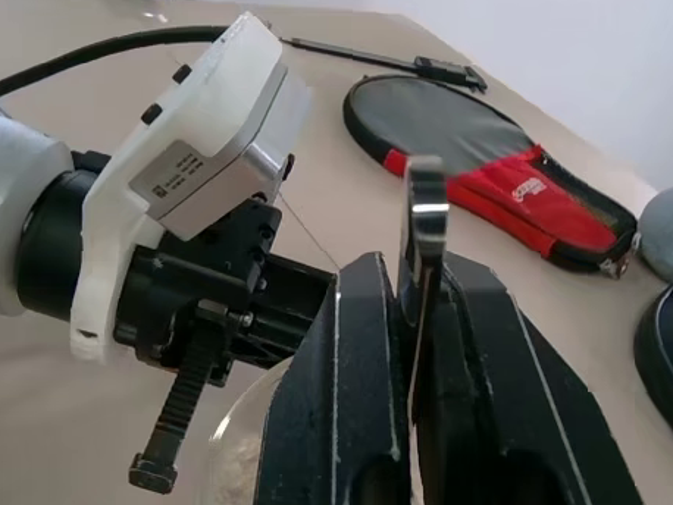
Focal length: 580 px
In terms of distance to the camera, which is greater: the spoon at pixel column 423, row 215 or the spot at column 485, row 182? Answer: the spot at column 485, row 182
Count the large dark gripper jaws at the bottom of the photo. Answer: Two jaws
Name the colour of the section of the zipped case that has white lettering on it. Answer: The section with white lettering is red.
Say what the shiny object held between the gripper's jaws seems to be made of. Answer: Shiny metal
